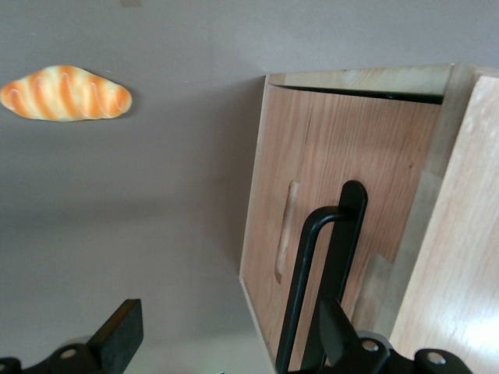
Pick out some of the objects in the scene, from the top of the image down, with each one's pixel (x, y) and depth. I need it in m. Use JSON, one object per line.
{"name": "orange striped bread", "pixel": [56, 93], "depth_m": 0.338}
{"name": "wooden cabinet", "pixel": [422, 143], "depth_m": 0.156}

